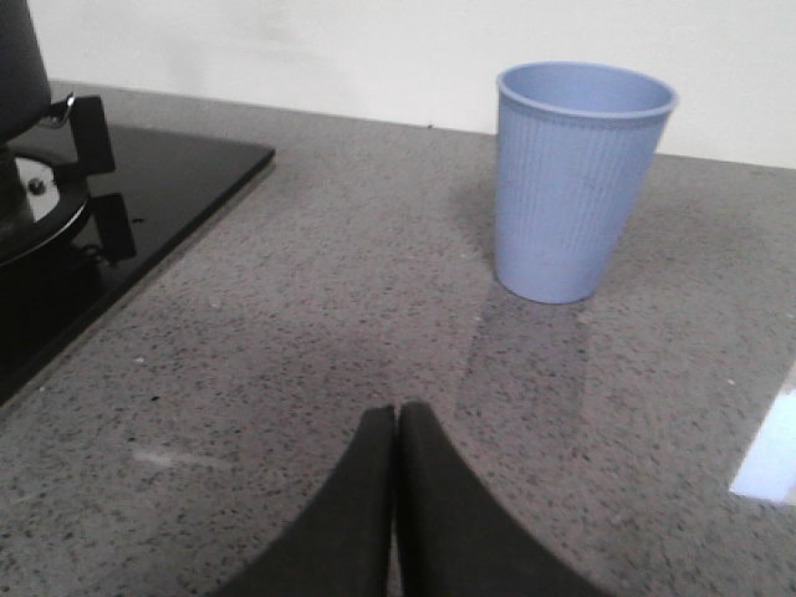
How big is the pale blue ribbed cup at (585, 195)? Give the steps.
Physical size ~ 12.0 cm
Endpoints: (584, 298), (588, 64)
Size in pixels = sqrt((588 - 584)**2 + (298 - 64)**2) = 234 px
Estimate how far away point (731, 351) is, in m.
0.30
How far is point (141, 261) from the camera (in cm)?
32.9
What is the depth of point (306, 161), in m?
0.47
